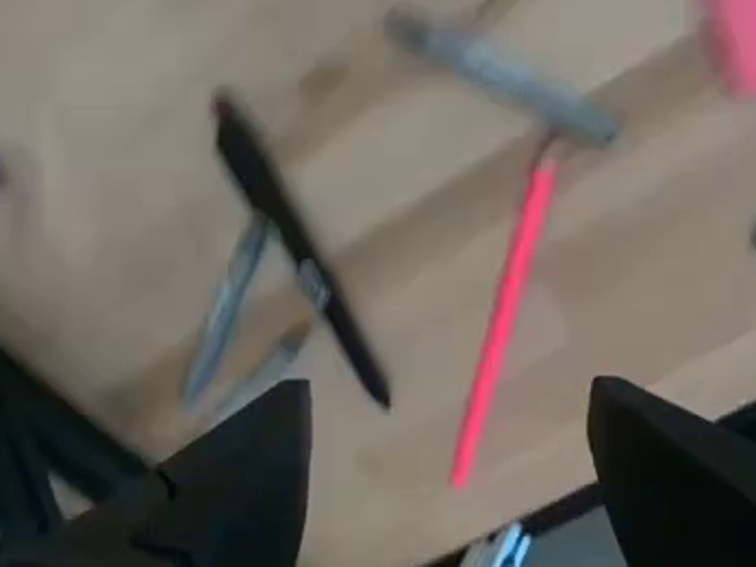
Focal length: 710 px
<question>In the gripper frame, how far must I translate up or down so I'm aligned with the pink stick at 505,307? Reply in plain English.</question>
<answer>The up/down move of the end effector in its own frame that lines it up with the pink stick at 505,307 is 4.6cm down.</answer>
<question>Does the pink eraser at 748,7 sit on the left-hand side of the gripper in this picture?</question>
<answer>no</answer>
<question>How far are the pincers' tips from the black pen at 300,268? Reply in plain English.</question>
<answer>The Euclidean distance from the gripper fingertips to the black pen at 300,268 is 15.6cm.</answer>
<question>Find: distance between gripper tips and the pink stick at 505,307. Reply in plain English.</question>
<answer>Measured at the fingertips, my distance to the pink stick at 505,307 is 17.3cm.</answer>
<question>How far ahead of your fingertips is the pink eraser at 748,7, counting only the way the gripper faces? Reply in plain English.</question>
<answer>Projected onto the approach axis, the distance from the fingertips to the pink eraser at 748,7 comes to 14.6cm.</answer>
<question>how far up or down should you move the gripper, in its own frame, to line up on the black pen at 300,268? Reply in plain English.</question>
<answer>For the arm to point straight at the black pen at 300,268, its up/down shift in the gripper's frame is 2.5cm down.</answer>
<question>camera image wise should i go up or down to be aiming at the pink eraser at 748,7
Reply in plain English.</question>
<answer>For pointing at the pink eraser at 748,7, the required shift in the wrist image is up.</answer>
